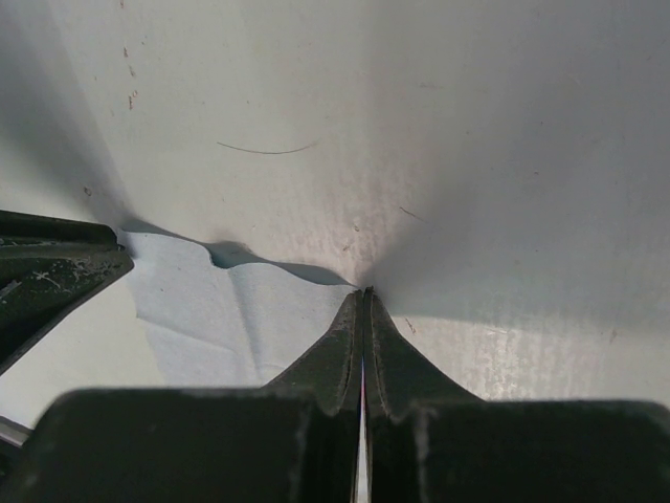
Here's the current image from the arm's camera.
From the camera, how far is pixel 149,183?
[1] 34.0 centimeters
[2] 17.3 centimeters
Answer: [2] 17.3 centimeters
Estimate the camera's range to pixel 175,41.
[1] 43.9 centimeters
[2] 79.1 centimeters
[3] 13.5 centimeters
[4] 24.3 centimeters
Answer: [3] 13.5 centimeters
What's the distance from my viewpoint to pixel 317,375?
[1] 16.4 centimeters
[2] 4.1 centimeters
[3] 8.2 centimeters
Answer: [3] 8.2 centimeters
